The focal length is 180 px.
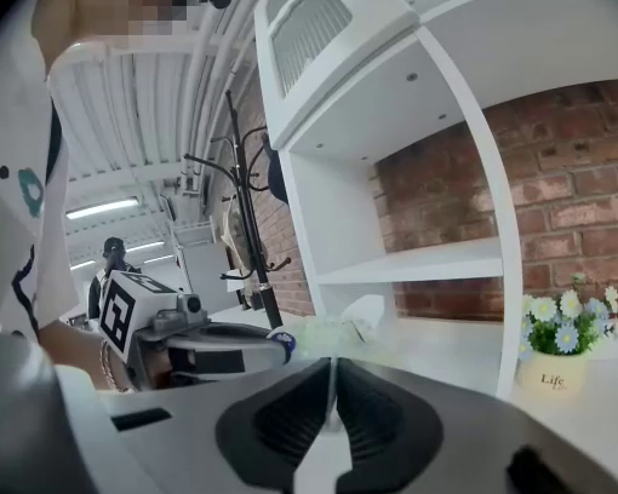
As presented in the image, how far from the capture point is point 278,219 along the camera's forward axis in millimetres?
1086

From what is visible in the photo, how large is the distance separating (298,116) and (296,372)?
1.063 feet

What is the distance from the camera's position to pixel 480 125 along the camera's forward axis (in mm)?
97

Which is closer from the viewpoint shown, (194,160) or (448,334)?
(448,334)

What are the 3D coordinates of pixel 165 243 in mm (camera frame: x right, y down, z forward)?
(-3203, -137, 3641)

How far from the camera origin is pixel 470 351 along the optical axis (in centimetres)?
26.2

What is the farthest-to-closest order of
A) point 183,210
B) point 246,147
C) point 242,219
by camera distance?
point 183,210, point 246,147, point 242,219

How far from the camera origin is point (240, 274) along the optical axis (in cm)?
153.1

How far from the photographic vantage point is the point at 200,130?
1.609 m

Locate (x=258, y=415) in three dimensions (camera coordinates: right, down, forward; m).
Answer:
(-0.018, 0.054, 0.045)

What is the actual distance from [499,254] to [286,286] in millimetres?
1113

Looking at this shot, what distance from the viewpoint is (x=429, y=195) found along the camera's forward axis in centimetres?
39.7

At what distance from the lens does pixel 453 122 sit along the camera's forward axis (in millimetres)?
254

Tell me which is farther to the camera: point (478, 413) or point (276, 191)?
point (276, 191)

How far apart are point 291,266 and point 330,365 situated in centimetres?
96.2

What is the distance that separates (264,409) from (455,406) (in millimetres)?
65

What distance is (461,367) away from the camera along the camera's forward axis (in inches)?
9.36
